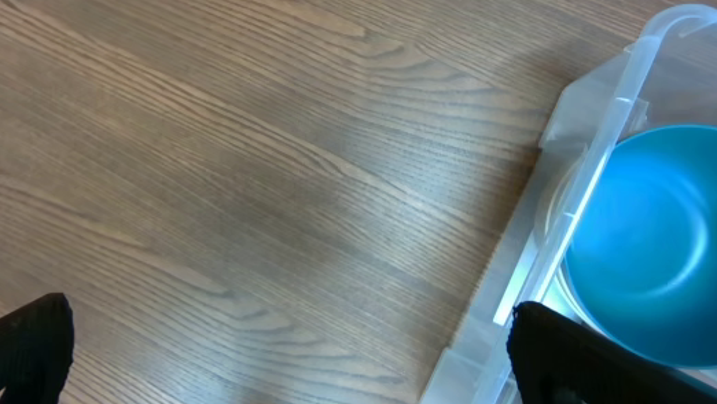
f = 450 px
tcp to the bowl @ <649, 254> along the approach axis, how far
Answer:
Approximately 0.227 metres
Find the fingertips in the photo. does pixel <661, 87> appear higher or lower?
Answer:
Higher
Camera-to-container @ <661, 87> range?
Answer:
Approximately 0.368 metres
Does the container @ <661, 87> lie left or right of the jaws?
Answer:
Right
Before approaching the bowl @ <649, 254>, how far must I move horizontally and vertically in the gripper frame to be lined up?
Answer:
Right: 0.296 metres, down: 0.162 metres
